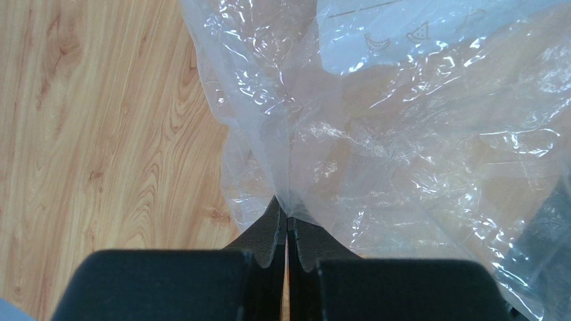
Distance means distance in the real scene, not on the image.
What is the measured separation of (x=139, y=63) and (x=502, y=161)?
396mm

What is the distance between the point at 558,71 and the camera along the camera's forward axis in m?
0.242

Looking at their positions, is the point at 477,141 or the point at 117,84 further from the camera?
the point at 117,84

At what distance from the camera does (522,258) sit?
276 mm

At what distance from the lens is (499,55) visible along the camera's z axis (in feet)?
0.809

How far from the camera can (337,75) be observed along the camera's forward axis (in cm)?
26.3

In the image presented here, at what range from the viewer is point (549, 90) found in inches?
9.68

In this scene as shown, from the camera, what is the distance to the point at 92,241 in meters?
0.404

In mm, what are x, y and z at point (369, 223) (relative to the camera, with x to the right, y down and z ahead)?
(83, 62, 300)

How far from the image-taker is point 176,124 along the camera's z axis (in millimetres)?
338

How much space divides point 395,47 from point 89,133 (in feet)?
1.237

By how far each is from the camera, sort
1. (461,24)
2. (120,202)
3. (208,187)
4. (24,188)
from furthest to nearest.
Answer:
(24,188)
(120,202)
(208,187)
(461,24)

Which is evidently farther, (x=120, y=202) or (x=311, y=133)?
(x=120, y=202)

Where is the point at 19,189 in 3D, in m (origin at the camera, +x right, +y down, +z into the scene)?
(-0.395, 0.038, 0.419)

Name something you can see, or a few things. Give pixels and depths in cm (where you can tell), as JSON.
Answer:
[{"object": "wooden table", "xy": [100, 133], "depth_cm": 36.7}, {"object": "crinkly clear zip-top bag", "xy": [402, 154]}]

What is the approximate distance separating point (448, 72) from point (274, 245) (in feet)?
0.817

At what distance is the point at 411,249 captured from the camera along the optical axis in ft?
0.978

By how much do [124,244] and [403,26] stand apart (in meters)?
0.420
